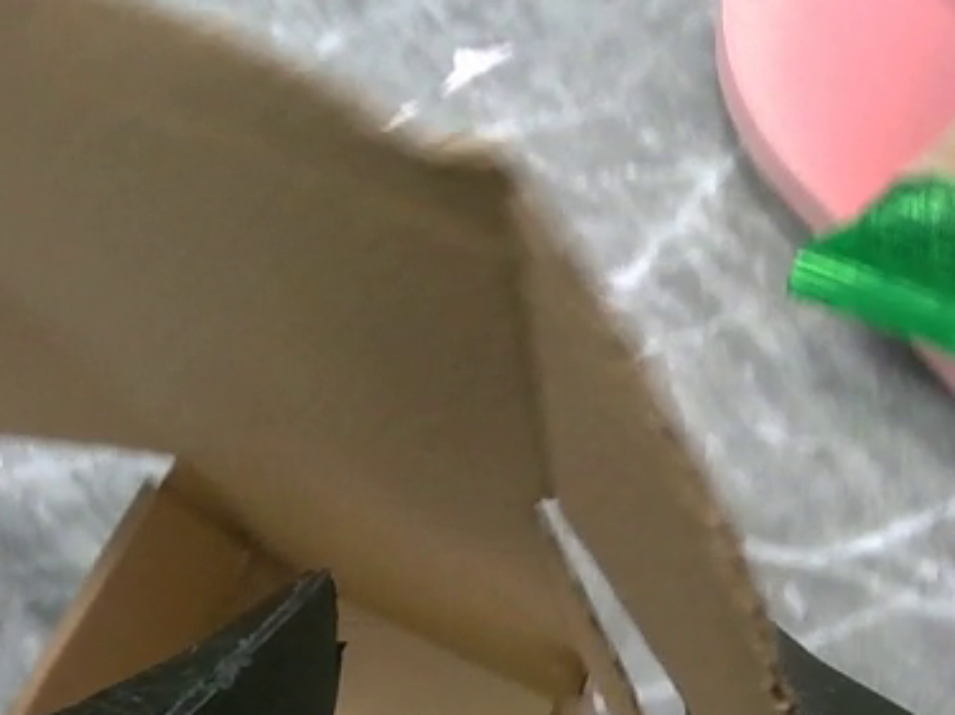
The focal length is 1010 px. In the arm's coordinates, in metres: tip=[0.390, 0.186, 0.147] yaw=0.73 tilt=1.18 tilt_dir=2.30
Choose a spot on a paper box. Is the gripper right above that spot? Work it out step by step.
Paper box: at (151, 242)
Where the gripper would land: (521, 681)
Error right in the picture: about -0.041 m
Error up in the picture: about 0.034 m
Picture right, in the arm's axes = (cos(yaw), sin(yaw)) = (cos(0.73), sin(0.73)) = (0.745, 0.667)
Picture up, in the arm's axes = (-sin(yaw), cos(yaw)) = (-0.667, 0.745)
Move = error right * picture right + error up * picture up = -0.041 * (0.745, 0.667) + 0.034 * (-0.667, 0.745) = (-0.053, -0.002) m
New position = tip + move = (0.390, 0.186) + (-0.053, -0.002) = (0.337, 0.184) m
Length of the move = sqrt((-0.053)^2 + (-0.002)^2) = 0.053 m
Lined up (within 0.02 m)? 0.053 >= 0.02, so no
